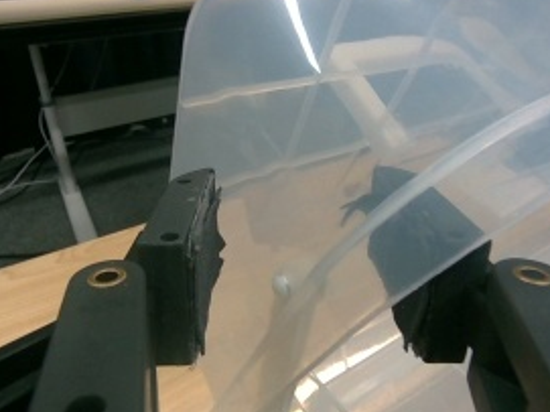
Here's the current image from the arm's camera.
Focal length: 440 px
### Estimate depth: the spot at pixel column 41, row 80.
1.432 m

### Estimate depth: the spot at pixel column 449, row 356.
0.083 m

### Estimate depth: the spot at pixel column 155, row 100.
1.743 m

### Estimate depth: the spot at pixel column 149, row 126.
2.224 m

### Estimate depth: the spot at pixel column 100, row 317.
0.063 m

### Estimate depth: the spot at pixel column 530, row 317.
0.062 m

